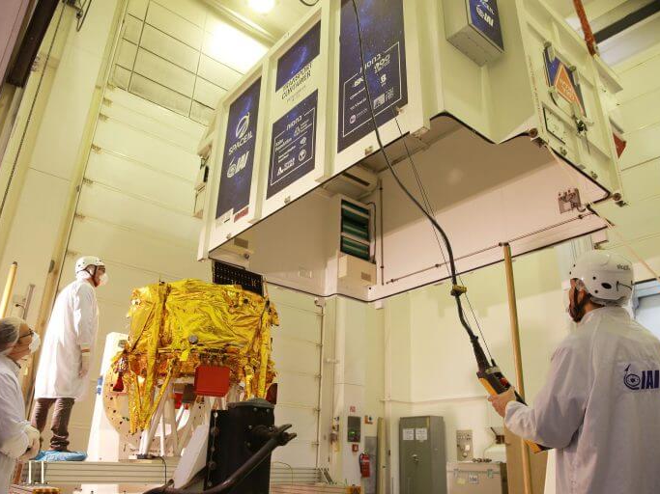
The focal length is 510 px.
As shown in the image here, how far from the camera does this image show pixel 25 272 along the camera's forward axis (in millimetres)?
5821

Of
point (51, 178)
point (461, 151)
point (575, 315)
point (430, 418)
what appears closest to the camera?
point (575, 315)

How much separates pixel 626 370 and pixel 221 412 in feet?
5.70

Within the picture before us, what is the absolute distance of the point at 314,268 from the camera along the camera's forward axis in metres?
4.60

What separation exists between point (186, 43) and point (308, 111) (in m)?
5.41

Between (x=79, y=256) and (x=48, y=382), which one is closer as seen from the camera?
(x=48, y=382)

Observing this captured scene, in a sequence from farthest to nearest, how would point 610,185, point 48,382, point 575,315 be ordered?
1. point 48,382
2. point 610,185
3. point 575,315

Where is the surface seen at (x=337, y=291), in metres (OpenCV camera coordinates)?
(0.07, 0.39, 4.42)

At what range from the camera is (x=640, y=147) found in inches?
263

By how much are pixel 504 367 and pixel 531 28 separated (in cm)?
563

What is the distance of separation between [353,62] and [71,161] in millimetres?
4489

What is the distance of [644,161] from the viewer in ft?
21.6

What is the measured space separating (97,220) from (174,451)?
11.9 feet

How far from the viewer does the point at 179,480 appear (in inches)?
82.3

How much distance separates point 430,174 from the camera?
4037 millimetres

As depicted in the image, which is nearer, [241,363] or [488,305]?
[241,363]

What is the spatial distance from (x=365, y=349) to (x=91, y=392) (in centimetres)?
432

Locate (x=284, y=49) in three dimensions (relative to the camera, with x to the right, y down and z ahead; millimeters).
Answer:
(-390, -1703, 4451)

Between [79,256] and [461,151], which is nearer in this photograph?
[461,151]

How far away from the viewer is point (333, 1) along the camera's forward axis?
3927 millimetres

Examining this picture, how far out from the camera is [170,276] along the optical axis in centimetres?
704

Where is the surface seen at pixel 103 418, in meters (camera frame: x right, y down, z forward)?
(-2.03, 1.54, 4.69)

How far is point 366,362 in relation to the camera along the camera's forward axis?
29.2ft
